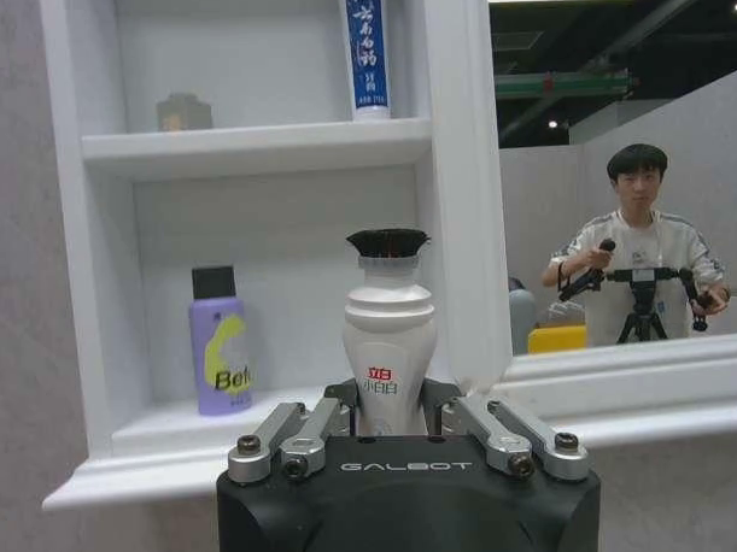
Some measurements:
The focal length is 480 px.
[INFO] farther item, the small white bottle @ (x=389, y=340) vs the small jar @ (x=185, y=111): the small jar
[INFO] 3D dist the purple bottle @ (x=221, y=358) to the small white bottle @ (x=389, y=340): 9 in
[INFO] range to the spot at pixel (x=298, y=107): 18 in
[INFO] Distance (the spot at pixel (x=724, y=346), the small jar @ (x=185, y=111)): 19 in
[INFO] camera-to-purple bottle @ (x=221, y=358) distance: 15 in
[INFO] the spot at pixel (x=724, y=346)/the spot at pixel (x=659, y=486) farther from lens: the spot at pixel (x=659, y=486)
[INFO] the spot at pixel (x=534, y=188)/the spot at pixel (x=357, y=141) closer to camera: the spot at pixel (x=357, y=141)
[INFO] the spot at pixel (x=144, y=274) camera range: 17 in
